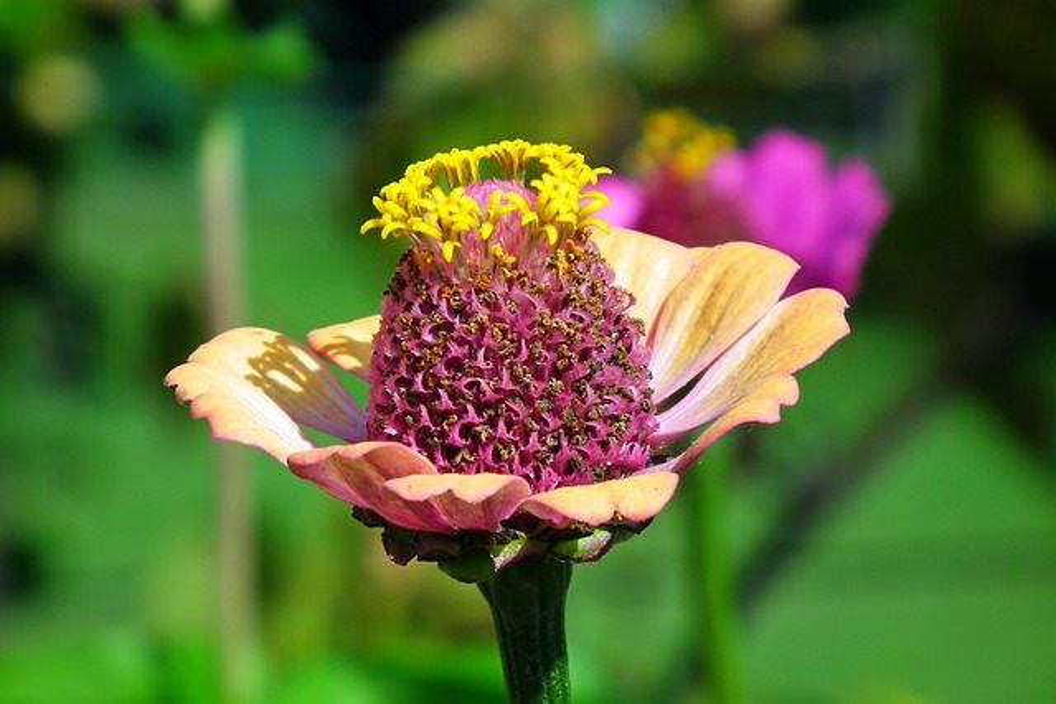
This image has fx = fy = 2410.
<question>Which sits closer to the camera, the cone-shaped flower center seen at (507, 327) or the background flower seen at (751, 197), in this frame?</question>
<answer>The cone-shaped flower center.</answer>
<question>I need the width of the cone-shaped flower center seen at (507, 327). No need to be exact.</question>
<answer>About 22 mm.</answer>
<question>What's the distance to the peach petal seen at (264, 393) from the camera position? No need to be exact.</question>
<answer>About 202 mm.</answer>
